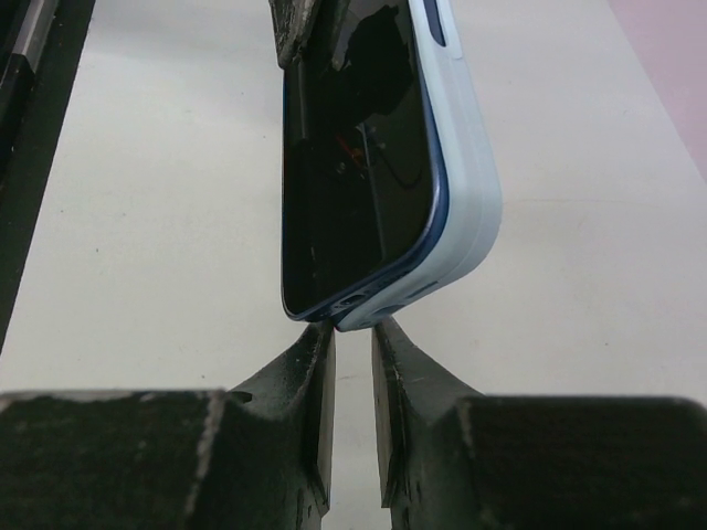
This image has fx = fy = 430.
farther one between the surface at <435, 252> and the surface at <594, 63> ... The surface at <594, 63>.
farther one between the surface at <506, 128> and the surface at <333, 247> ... The surface at <506, 128>.
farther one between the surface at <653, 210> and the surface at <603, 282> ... The surface at <653, 210>.
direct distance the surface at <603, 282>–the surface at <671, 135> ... 28.6 centimetres.
